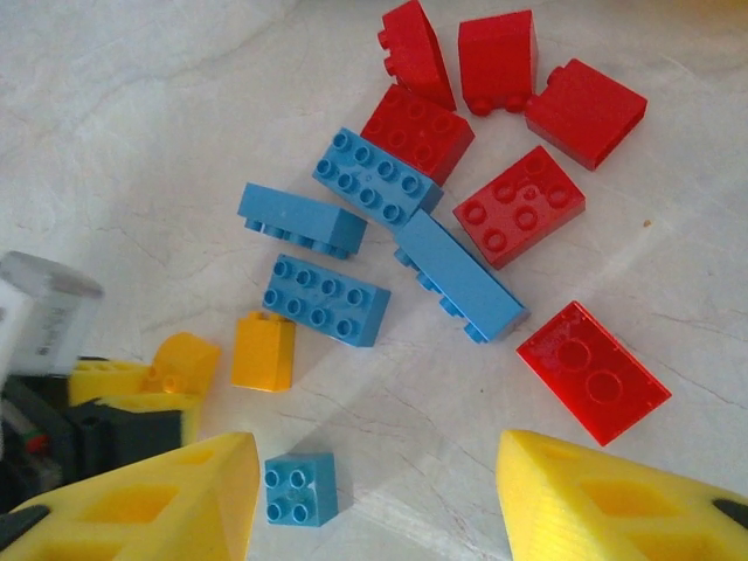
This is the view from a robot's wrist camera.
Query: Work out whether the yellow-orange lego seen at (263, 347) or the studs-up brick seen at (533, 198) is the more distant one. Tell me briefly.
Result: The yellow-orange lego is the farther one.
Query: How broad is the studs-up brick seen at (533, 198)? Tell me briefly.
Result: I'd put it at 3.3 cm.
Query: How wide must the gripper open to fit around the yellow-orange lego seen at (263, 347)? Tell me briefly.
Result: I'd say 3.3 cm.
